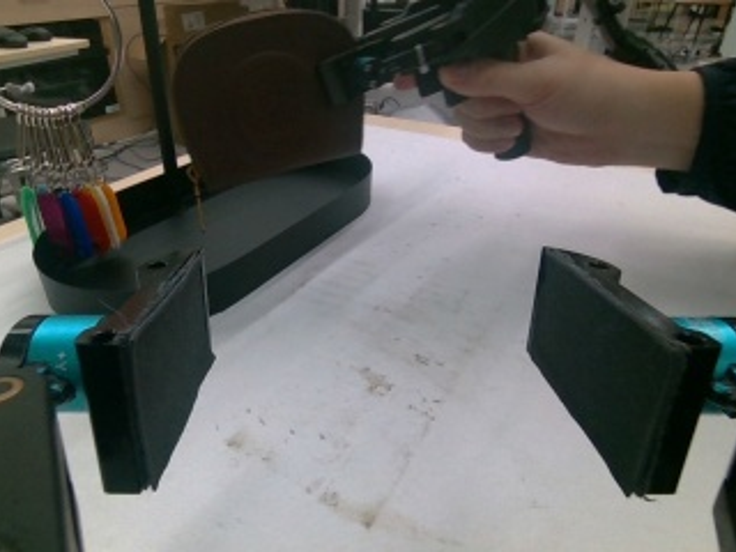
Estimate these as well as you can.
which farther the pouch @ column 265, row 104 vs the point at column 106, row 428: The pouch @ column 265, row 104
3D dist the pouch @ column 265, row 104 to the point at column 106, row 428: 22.9 centimetres
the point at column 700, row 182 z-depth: 34.4 centimetres
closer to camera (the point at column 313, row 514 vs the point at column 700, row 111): The point at column 313, row 514
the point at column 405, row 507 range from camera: 20.1 centimetres
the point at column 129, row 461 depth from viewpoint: 7.2 centimetres
